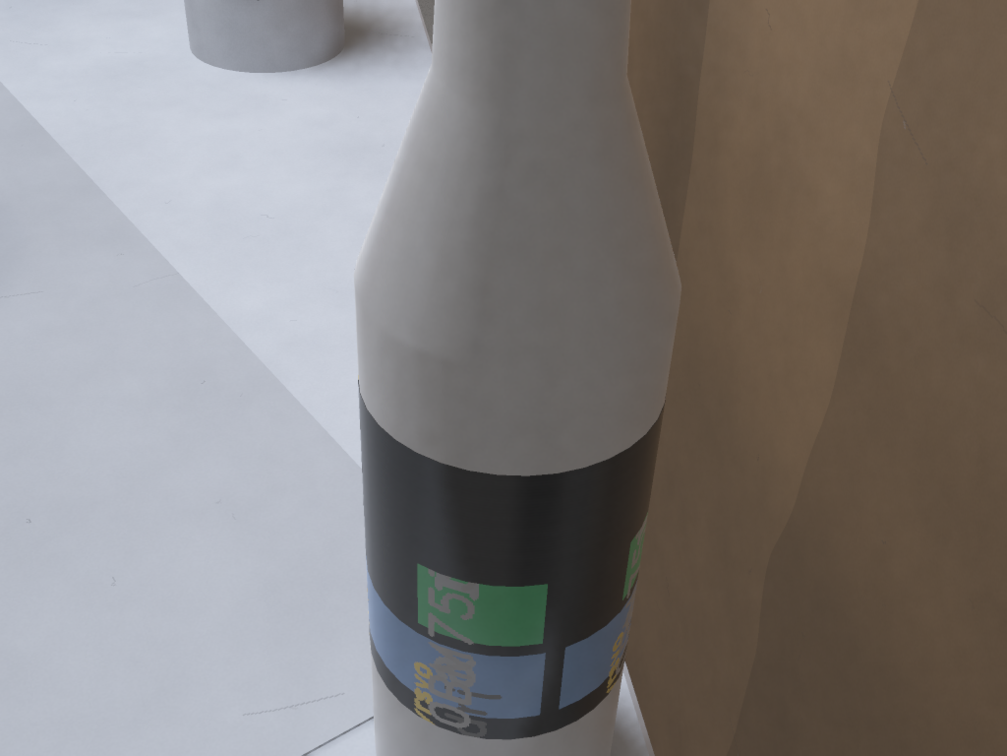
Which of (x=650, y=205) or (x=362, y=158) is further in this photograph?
(x=362, y=158)

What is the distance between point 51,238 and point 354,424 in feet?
0.59

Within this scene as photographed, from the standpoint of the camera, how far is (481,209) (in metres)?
0.18

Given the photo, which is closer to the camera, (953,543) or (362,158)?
(953,543)

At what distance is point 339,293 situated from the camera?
460 millimetres

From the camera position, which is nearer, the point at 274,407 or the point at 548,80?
the point at 548,80

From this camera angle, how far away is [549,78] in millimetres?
174

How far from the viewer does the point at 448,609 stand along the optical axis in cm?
22.6

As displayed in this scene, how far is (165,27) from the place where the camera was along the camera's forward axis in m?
0.68

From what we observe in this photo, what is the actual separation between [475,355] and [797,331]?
0.35m

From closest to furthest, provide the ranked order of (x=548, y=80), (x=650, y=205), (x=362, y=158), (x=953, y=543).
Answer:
(x=548, y=80), (x=650, y=205), (x=953, y=543), (x=362, y=158)

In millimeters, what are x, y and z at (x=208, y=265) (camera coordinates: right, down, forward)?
(-120, -46, 473)

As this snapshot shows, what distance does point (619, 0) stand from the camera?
174 millimetres

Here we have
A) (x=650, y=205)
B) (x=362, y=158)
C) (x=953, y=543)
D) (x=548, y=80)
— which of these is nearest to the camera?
(x=548, y=80)

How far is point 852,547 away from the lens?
473mm

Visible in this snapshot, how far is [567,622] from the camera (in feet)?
0.75

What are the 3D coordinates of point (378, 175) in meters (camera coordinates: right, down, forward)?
(-0.059, -0.095, 0.542)

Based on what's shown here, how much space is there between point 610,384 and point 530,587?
0.05 m

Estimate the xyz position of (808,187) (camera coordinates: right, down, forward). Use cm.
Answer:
(12.9, -8.1, 49.1)

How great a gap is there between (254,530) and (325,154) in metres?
0.26

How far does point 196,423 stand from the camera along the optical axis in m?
0.39

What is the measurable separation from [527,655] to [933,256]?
238 millimetres

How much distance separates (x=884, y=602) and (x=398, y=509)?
0.954ft
